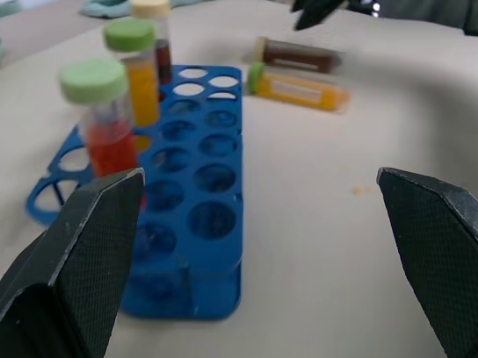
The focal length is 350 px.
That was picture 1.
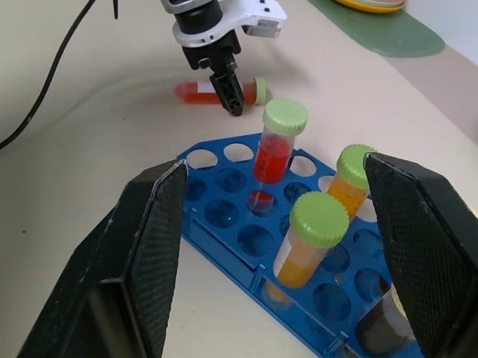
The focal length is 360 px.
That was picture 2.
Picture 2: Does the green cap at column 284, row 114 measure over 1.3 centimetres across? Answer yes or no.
yes

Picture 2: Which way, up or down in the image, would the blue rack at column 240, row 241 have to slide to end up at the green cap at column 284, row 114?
up

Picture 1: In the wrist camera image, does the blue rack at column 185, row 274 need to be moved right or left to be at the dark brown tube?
right

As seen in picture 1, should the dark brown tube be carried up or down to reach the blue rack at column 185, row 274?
down

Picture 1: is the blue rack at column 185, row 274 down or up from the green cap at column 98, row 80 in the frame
down

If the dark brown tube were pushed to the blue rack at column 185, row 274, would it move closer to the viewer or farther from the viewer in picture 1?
closer

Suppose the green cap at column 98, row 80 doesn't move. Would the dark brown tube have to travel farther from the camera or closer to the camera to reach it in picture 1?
closer

